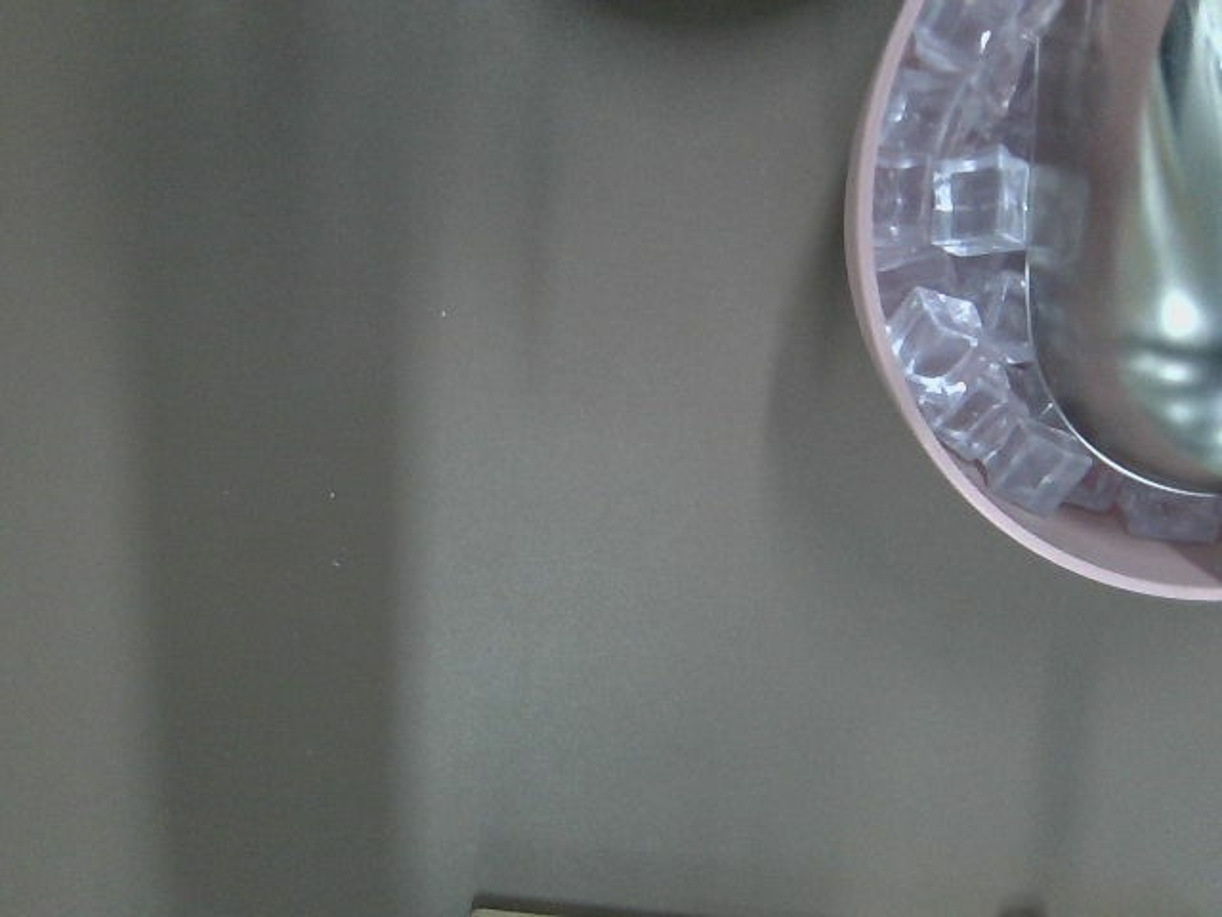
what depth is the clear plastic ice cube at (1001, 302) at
About 236 millimeters.
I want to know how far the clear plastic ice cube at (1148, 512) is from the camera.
About 249 millimeters.
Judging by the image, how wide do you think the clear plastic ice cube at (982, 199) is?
About 24 millimeters.
